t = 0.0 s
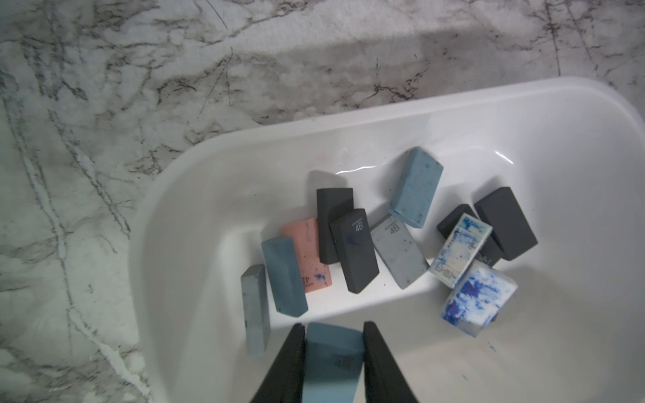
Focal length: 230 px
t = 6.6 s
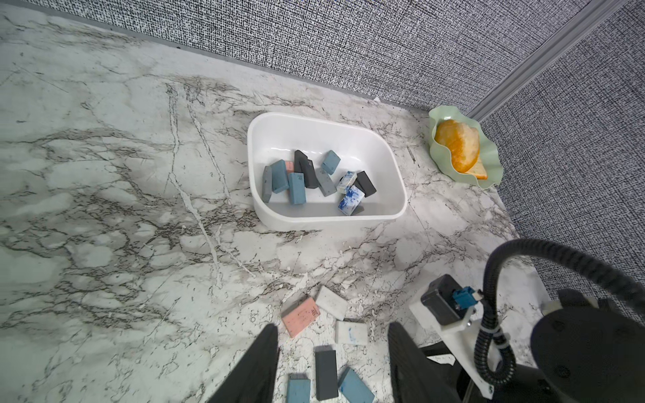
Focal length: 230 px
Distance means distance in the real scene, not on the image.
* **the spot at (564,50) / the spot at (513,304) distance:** 0.60 metres
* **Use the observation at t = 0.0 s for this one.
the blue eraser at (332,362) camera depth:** 0.08 metres
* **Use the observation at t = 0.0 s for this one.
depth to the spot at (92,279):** 0.14 metres
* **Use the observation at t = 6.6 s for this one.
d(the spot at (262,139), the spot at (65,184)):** 0.22 metres
